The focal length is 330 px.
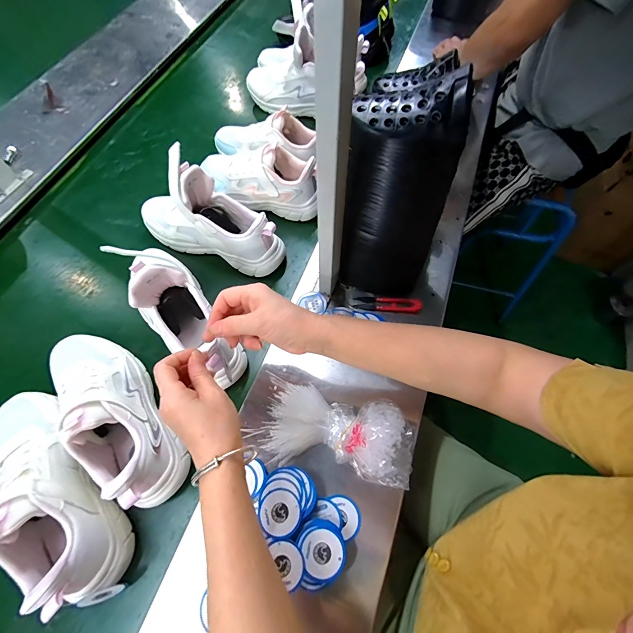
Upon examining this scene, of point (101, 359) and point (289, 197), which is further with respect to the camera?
point (289, 197)

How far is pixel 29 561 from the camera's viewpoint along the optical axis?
13.53 inches

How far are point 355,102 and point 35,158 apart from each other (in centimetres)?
68.8

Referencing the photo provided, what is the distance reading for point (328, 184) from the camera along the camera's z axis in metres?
0.319

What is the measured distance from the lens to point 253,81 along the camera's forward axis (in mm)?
750

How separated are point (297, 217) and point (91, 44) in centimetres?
76.0

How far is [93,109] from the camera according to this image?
28.85 inches

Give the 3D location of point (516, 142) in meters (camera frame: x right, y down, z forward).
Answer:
(0.443, -0.385, 0.720)

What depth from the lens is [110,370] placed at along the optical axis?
0.440 meters

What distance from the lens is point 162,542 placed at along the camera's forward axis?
41.0 cm

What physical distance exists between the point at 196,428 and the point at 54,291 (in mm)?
470

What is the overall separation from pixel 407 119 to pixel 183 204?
1.059 ft

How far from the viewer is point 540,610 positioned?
24.2cm

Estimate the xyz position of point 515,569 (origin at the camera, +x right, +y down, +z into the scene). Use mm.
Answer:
(161, 205, 264)

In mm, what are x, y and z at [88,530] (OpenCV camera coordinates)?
(-251, 235, 358)

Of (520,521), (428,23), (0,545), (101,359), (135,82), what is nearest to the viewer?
(520,521)

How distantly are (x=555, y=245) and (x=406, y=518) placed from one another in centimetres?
87.7

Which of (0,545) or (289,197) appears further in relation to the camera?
(289,197)

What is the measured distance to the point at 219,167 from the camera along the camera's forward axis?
2.019 ft

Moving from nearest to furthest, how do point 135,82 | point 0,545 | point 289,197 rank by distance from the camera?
point 0,545, point 289,197, point 135,82

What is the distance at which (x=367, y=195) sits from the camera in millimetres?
412

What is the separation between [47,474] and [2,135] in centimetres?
72.9
